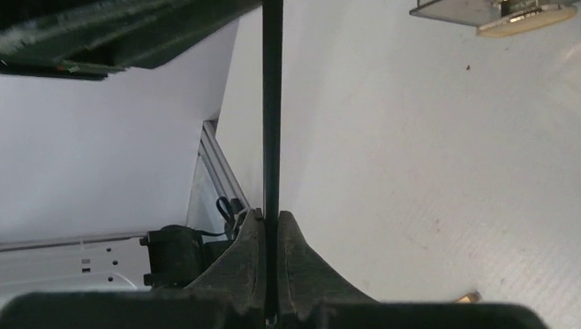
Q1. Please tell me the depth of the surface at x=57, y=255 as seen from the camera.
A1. 385mm

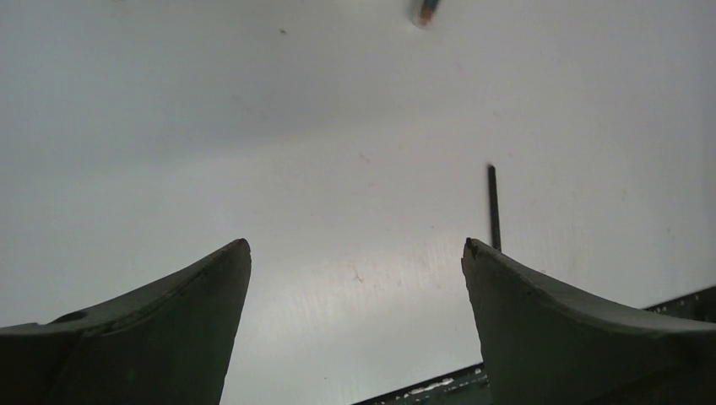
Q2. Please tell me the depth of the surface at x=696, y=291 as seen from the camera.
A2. 369mm

